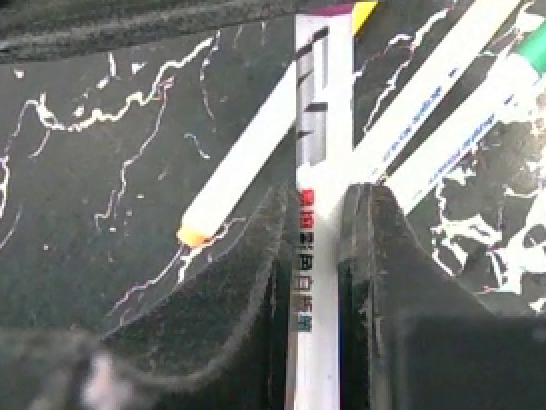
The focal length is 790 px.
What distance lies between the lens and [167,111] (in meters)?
0.31

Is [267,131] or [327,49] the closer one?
[327,49]

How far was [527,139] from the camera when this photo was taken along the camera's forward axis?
261 millimetres

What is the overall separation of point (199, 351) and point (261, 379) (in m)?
0.01

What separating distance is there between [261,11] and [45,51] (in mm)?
27

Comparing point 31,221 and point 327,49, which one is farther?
point 31,221

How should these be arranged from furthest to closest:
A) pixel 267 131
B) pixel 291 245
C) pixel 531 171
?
pixel 267 131, pixel 531 171, pixel 291 245

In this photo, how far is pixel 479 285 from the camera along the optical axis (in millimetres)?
267

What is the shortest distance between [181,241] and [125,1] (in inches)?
8.23

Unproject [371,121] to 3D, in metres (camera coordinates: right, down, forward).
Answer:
(0.035, -0.030, 0.280)

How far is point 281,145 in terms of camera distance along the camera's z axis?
0.29 metres

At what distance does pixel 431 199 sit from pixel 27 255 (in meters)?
0.16

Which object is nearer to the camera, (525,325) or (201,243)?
(525,325)

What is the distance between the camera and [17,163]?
327mm

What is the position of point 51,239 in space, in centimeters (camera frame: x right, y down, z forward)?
(-8.5, 1.2, 32.2)

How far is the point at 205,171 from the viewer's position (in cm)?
30.1

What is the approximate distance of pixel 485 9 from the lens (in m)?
0.26

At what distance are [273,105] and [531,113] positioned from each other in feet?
0.30

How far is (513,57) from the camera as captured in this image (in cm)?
25.5

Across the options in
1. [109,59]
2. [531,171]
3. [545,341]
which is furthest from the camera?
[109,59]

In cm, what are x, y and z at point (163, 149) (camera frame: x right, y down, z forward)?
(-4.1, -2.2, 30.6)

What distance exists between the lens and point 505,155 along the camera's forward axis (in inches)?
10.39

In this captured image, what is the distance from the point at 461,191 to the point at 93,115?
0.15m
